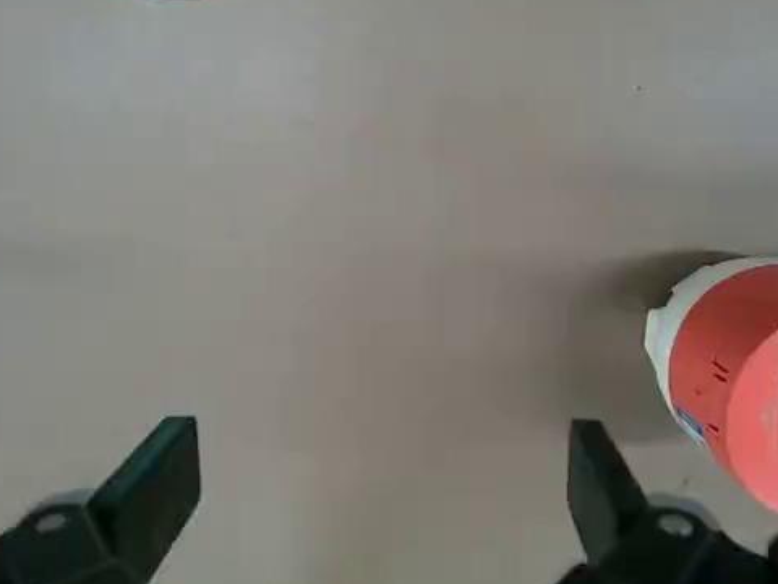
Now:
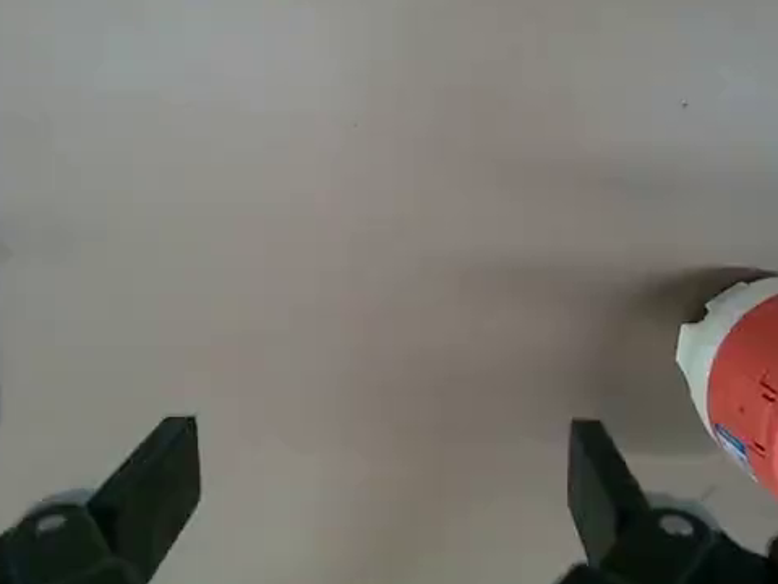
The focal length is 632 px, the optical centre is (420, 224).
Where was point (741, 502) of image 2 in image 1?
[720, 490]
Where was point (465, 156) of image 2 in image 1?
[420, 149]
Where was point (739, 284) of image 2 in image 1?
[704, 267]
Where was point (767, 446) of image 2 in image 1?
[720, 427]
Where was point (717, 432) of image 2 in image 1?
[679, 416]
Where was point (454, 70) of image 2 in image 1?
[404, 64]
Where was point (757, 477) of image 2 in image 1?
[715, 460]
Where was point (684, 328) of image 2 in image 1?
[651, 314]
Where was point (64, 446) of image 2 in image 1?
[42, 451]
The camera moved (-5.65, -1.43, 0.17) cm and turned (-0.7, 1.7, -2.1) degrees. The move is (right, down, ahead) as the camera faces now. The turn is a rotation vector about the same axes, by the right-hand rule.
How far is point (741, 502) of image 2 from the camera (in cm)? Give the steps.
In image 1: (720, 490)
Lens distortion: small
With the camera's turn undone = (720, 490) rotated by (0.7, -1.7, 2.1) degrees = (686, 488)
Shift in x = 686 - 741 = -55 px
Pixels from centre = 686 - 420 = 266 px
Depth = (focal length * move right - pixels from centre * move ahead) / shift = (632 * (-5.65) - 266 * 0.17) / (-55) = (-3570.8 - 45.22) / (-55) = -3616.02 / (-55) = 65.7 cm
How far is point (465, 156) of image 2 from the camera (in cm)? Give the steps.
In image 1: (420, 149)
Lens distortion: small
With the camera's turn undone = (420, 149) rotated by (0.7, -1.7, 2.1) degrees = (404, 141)
Shift in x = 404 - 465 = -61 px
Pixels from centre = 404 - 420 = -16 px
Depth = (focal length * move right - pixels from centre * move ahead) / shift = (632 * (-5.65) - (-16) * 0.17) / (-61) = (-3570.8 - (-2.72)) / (-61) = -3568.08 / (-61) = 58.5 cm
